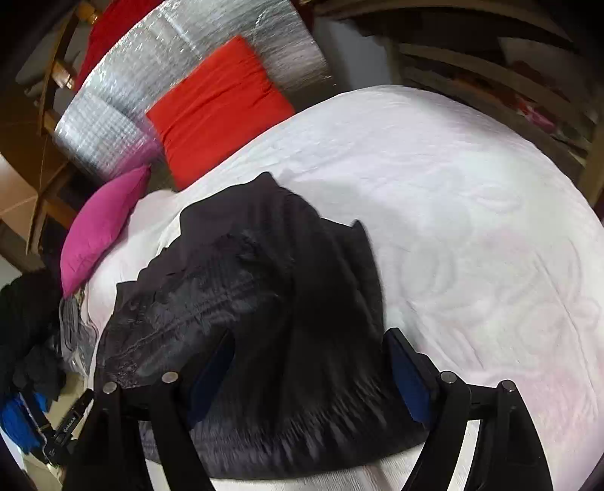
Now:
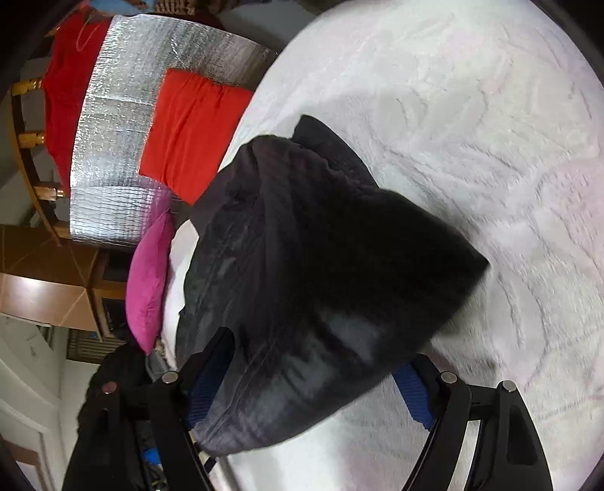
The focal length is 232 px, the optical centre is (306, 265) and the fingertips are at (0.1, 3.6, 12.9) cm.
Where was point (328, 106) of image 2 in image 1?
[374, 209]
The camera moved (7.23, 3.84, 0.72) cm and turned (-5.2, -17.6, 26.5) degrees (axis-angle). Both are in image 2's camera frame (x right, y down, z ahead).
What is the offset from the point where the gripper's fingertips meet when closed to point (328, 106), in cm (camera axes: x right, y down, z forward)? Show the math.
Same point in image 1: (374, 209)
Lens distortion: large, but it mostly cancels out here
With the camera's turn undone = (374, 209) rotated by (5.2, 17.6, -26.5) degrees = (418, 131)
Shift in x = 418 − 328 = 90 px
Pixels from centre = 418 − 306 = 112 px
Depth = (focal length × move right − pixels from centre × move ahead) ÷ shift = (232 × 7.23 − 112 × 0.72) ÷ 90 = (1677.36 − 80.64) ÷ 90 = 1596.72 ÷ 90 = 17.7 cm
Right of the camera ≈ 2.1 cm
Down from the camera ≈ -14.6 cm
From the fingertips = (right, down, depth) − fingertips = (2.1, -14.6, 17.7) − (0.1, 3.6, 12.9) = (2.0, -18.2, 4.8) cm
Between the fingers? no
